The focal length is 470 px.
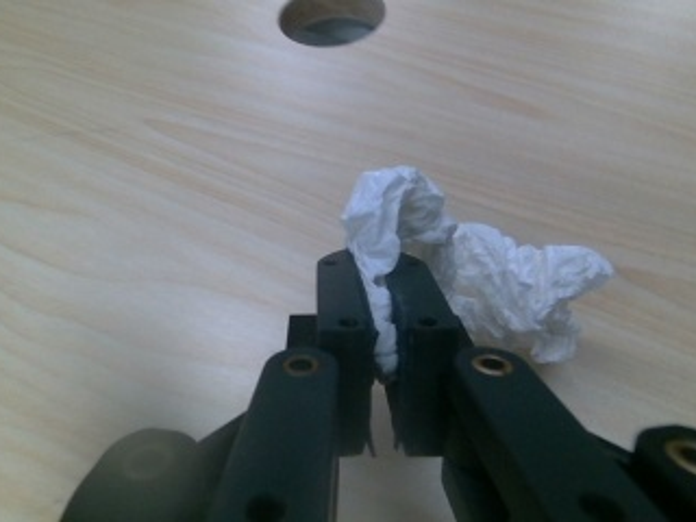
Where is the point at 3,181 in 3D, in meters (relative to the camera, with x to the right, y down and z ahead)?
(-0.143, -0.033, 0.188)

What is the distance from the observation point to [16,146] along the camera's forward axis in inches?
7.79

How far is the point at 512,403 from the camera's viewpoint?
0.063 meters

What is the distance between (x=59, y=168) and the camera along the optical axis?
190 millimetres

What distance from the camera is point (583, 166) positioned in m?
0.177

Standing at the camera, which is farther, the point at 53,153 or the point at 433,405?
the point at 53,153

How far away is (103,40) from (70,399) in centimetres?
18.9

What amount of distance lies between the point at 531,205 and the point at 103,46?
0.219m

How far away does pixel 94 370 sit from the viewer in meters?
0.143

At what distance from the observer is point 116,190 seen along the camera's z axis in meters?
0.182

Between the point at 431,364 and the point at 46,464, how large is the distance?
119mm

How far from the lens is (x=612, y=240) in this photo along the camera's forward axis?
0.160m

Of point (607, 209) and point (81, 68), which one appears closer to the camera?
point (607, 209)

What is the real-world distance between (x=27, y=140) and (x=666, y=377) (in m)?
0.254

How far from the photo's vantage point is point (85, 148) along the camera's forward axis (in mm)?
195

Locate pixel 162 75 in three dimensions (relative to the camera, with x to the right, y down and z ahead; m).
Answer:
(-0.088, -0.088, 0.218)
